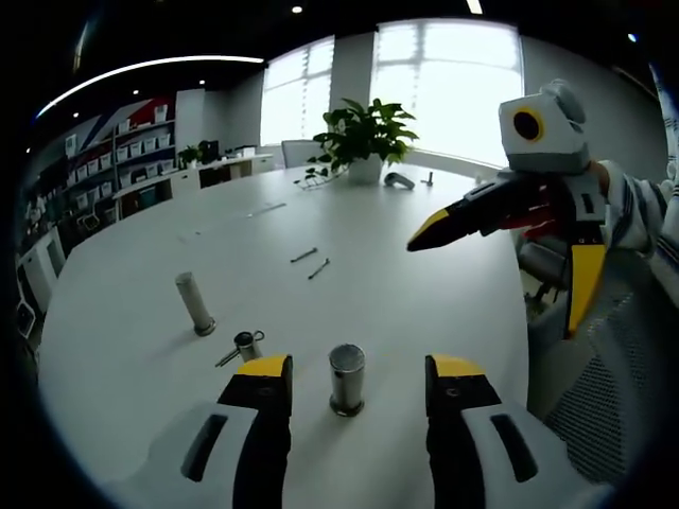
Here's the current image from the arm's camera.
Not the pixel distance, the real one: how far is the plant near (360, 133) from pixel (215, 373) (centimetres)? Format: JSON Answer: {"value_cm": 86.2}
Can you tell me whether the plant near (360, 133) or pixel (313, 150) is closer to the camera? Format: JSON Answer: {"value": "plant near (360, 133)"}
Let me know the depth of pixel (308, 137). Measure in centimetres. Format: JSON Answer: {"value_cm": 302.4}
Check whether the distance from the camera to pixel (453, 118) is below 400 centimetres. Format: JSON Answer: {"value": true}
